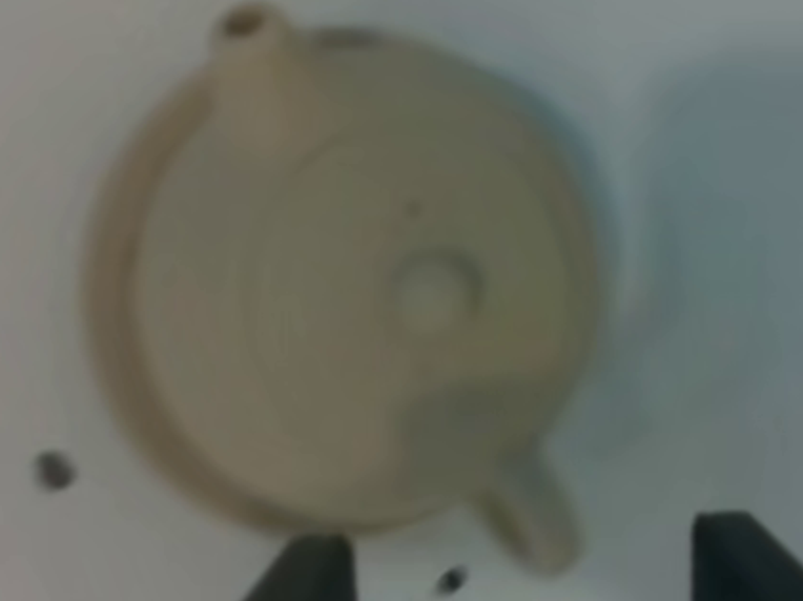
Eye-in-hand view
> Moving forward 90 millimeters along where it's aimed, does the hand stay short of the handle at column 527, row 508?
[A] Yes
[B] No
A
> Is the handle at column 527, row 508 positioned to the left or right of the gripper in this frame?
[A] right
[B] left
A
